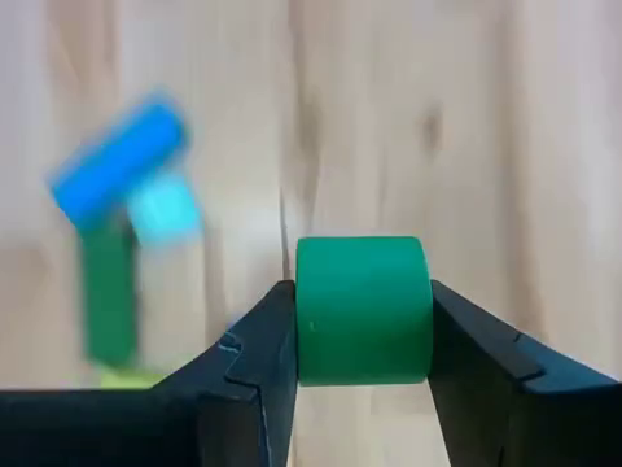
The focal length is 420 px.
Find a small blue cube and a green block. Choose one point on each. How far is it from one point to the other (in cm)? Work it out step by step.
Small blue cube: pixel (163, 212), depth ~ 22.0 cm
Green block: pixel (109, 286), depth ~ 22.3 cm
Gap across the image ~ 5.0 cm
Depth gap = 22.3 - 22.0 = 0.3 cm
Distance = sqrt(gap across the image**2 + depth gap**2) = sqrt(5.0**2 + 0.3**2) = 5.0 cm
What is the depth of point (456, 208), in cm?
22.8
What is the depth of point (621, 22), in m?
0.226
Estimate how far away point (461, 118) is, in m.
0.229
